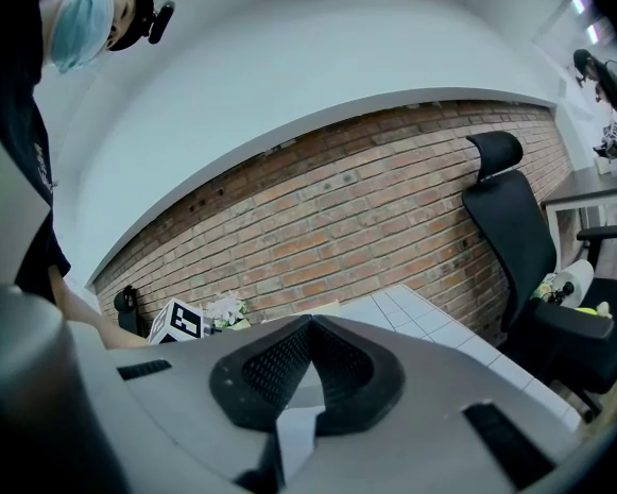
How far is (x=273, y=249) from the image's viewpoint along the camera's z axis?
642 mm

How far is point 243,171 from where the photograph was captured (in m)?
0.647

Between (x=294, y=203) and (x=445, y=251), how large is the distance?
0.646 meters

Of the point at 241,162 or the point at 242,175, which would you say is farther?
the point at 242,175

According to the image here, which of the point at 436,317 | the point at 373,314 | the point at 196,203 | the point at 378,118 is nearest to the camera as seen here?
the point at 436,317

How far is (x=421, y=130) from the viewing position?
517mm

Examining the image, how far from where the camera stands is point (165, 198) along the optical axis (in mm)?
583

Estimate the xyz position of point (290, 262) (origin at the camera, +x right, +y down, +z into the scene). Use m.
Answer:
(-0.072, 0.063, 0.634)

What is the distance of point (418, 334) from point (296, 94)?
0.826 m

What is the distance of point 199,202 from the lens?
0.693 m

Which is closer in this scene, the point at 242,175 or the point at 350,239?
the point at 350,239

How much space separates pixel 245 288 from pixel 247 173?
1.659 ft

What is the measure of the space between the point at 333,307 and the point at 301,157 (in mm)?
572

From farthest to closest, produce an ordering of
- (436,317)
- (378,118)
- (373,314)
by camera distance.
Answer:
(378,118)
(373,314)
(436,317)

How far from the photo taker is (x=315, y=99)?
0.445 m

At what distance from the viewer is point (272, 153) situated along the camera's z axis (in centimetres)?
62.2

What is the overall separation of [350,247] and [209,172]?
654 mm

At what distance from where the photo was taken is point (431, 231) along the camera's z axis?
1.775ft

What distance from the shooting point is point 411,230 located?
555 millimetres

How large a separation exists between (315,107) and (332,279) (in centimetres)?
63.6

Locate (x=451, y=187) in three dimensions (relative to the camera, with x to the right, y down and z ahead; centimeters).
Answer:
(60.4, -24.4, 51.4)

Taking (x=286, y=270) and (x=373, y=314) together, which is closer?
(x=373, y=314)

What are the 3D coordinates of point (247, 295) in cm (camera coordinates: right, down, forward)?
(-26.5, 21.6, 67.1)
